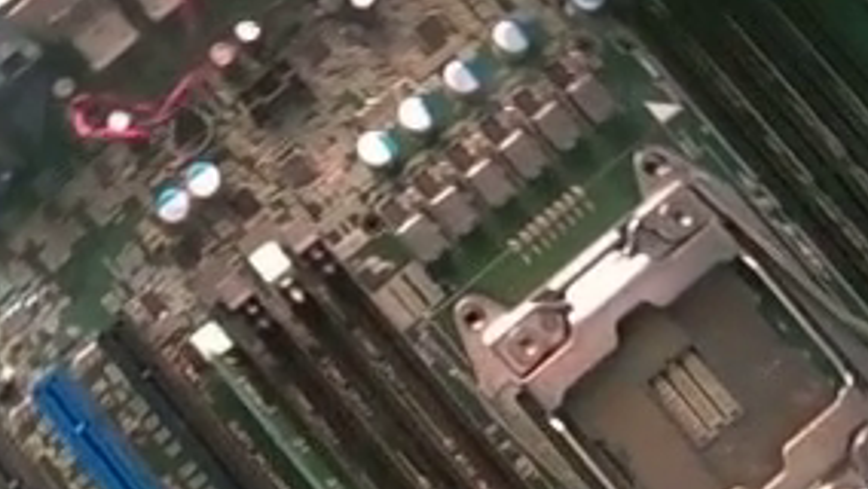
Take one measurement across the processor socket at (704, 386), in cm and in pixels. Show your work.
Real span ≈ 7.1 cm
Edge pixels: (589, 485), (822, 287)
Apparent span = sqrt((822 - 589)^2 + (485 - 287)^2) = 306 px
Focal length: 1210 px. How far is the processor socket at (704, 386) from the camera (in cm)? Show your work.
Distance from the camera = focal length * real span / apparent span = 1210 * 7.1 / 306 = 28.1 cm
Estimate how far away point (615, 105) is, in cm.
28.8
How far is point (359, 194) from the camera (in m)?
0.29
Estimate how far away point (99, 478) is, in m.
0.28
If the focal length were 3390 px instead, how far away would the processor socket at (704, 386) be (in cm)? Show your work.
Distance from the camera = focal length * real span / apparent span = 3390 * 7.1 / 306 = 78.7 cm
